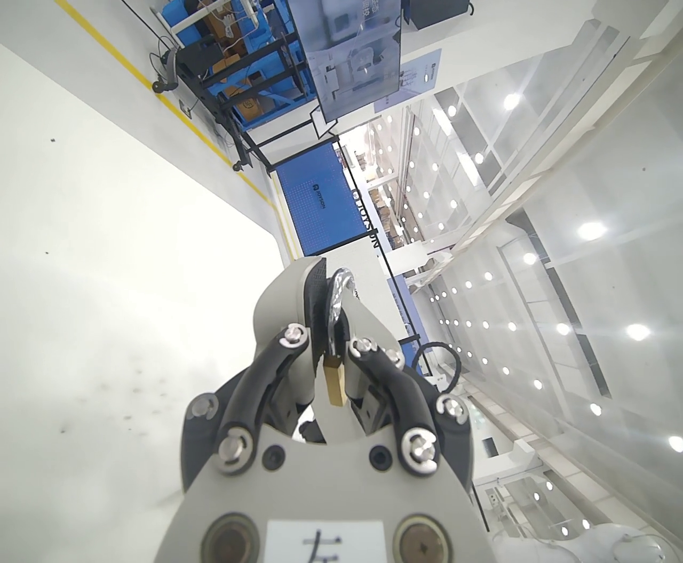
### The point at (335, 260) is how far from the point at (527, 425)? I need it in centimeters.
approx. 755.2 centimeters

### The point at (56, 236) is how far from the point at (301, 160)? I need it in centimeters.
approx. 364.4 centimeters

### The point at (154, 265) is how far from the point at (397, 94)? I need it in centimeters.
approx. 362.6 centimeters

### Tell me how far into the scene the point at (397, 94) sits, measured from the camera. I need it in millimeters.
approx. 2977 millimeters

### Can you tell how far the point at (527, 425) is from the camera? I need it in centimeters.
approx. 661.9 centimeters

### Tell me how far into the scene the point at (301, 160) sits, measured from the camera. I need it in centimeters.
approx. 346.4 centimeters

